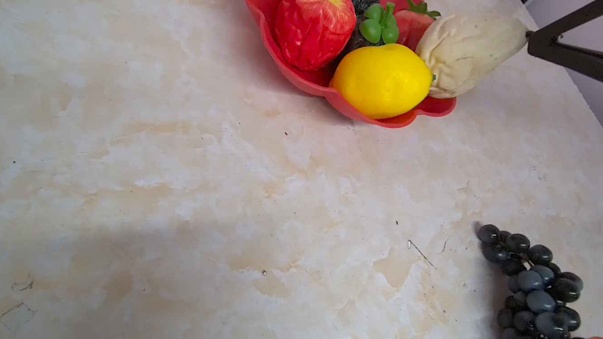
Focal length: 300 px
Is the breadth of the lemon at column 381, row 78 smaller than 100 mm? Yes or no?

yes

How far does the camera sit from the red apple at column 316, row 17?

258 mm

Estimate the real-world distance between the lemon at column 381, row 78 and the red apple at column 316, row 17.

76 mm

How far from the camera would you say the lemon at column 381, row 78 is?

245 mm

